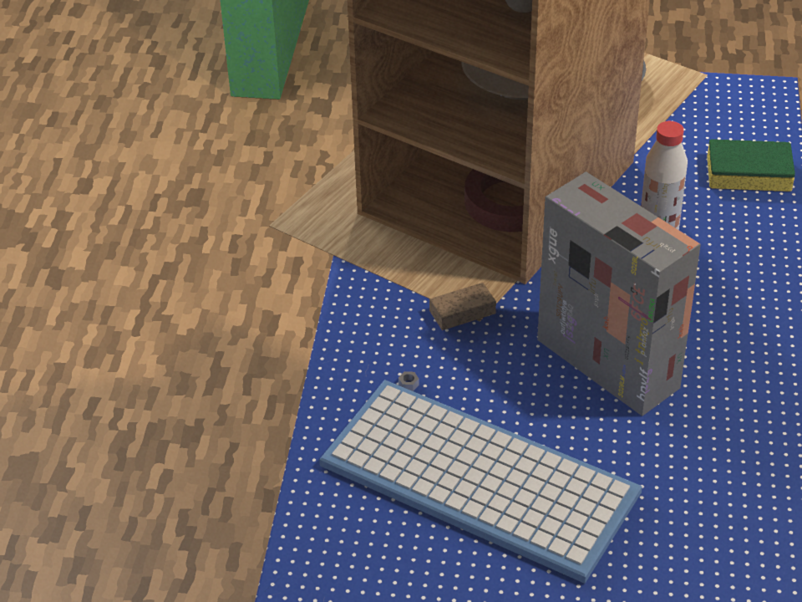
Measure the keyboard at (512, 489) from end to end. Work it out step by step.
Real size ≈ 30.1 cm
Endpoints: (352, 419), (614, 535)
Size in the image = sqrt((614 - 352)^2 + (535 - 419)^2) = 287 px
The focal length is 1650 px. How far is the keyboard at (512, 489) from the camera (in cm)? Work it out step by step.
Distance = focal length * real size / size in the image = 1650 * 30.1 / 287 = 173.0 cm
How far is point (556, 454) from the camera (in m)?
1.680
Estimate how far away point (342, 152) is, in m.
3.584
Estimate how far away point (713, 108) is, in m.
2.124
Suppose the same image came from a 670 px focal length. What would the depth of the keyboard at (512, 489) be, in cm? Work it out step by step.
Distance = focal length * real size / size in the image = 670 * 30.1 / 287 = 70.3 cm
